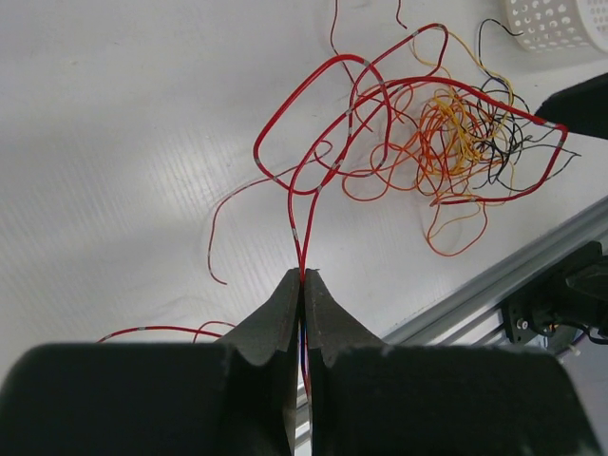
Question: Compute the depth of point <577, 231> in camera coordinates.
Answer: roughly 493 mm

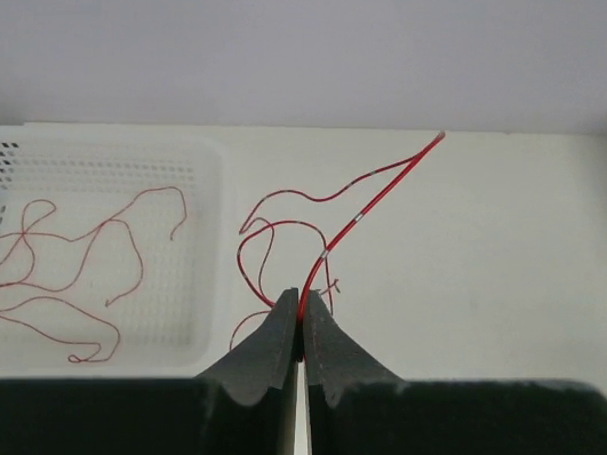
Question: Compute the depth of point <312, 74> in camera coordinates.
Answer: roughly 551 mm

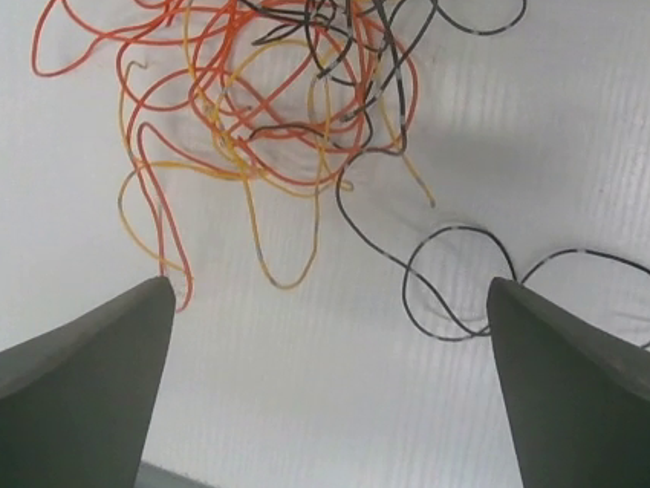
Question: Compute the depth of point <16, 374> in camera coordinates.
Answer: roughly 87 mm

